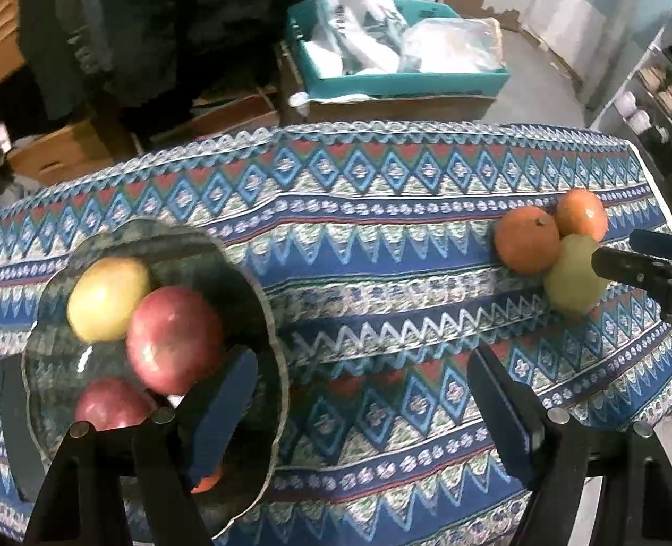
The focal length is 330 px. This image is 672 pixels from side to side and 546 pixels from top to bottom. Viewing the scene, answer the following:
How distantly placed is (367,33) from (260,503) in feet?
1.945

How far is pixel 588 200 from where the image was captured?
262 millimetres

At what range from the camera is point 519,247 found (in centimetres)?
24.7

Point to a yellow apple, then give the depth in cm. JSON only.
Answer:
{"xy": [108, 299], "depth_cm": 19.6}

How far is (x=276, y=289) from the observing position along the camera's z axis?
0.233 meters

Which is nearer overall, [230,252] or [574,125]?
[230,252]

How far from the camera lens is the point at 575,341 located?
256 mm

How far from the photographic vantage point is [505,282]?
275 mm

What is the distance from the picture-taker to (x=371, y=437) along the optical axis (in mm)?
198

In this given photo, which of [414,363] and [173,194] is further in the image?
[173,194]

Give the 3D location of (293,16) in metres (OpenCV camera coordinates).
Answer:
(-0.081, -0.426, 0.417)

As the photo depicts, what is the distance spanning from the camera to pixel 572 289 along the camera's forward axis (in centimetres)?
23.6

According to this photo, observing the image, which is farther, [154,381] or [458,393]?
[458,393]

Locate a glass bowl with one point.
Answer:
[247,315]

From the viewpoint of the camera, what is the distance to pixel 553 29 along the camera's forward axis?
1046 mm

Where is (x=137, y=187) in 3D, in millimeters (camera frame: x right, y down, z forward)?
(-198, -82, 271)

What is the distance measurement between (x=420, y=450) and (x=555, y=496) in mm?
179

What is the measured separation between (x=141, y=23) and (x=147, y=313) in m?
0.393

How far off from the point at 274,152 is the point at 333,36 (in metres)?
0.294
